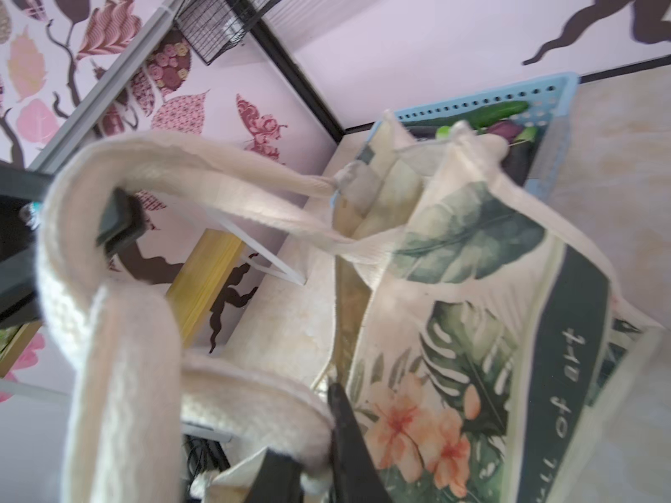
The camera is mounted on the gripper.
larger camera distance the spot at (431, 96) or the spot at (492, 120) = The spot at (431, 96)
Euclidean distance the spot at (492, 120) to the spot at (431, 96) = 9.3 in
camera-to-spot at (509, 123) distance = 15.4 in
the spot at (2, 113) depth from viewpoint = 15.7 in
line length the spot at (282, 319) to the spot at (2, 113) = 21.8 in
the spot at (75, 116) z distance from camera = 17.1 in
viewer distance to the spot at (248, 431) = 2.8 in
lens-to-spot at (282, 319) distance = 21.9 in
